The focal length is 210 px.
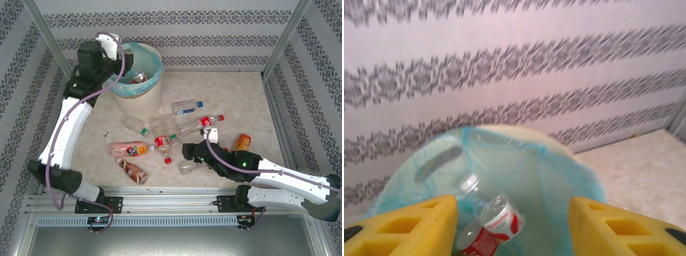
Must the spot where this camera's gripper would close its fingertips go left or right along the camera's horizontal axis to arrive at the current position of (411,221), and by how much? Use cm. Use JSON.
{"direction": "left", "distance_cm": 3.5}

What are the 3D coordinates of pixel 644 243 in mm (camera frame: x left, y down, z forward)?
(-37, 32, 58)

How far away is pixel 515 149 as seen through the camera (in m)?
0.331

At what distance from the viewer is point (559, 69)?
48.6 cm

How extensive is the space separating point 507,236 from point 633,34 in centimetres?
52.1

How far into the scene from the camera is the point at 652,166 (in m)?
0.649

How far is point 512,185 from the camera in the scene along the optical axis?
361 mm

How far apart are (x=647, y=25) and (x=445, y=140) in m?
0.528

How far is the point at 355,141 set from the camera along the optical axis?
423 millimetres

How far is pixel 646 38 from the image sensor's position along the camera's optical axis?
0.515 meters

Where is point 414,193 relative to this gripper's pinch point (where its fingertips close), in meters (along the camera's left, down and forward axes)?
(0.140, 0.057, 0.204)

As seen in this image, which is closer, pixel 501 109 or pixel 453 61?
pixel 453 61

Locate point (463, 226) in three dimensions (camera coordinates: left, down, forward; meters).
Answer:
(0.083, 0.167, 0.360)

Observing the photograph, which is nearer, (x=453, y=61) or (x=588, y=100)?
(x=453, y=61)

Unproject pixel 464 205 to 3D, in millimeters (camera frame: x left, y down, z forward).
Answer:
(81, 133, 368)

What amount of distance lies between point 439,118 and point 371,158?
177 mm

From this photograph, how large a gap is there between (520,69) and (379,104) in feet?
0.943

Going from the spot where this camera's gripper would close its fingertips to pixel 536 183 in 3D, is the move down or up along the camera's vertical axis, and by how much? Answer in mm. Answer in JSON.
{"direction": "down", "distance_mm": 52}

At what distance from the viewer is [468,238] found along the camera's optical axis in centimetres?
34.8

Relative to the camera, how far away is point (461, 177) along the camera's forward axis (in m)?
0.357

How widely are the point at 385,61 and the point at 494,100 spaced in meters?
0.221

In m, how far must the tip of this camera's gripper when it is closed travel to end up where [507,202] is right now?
0.279

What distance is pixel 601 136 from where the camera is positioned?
715 mm

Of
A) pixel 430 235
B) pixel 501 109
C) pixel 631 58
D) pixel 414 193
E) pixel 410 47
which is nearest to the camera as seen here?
pixel 430 235

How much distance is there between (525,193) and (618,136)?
0.544 m

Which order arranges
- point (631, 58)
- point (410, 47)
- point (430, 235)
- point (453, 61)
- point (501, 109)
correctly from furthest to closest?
point (631, 58)
point (501, 109)
point (453, 61)
point (410, 47)
point (430, 235)
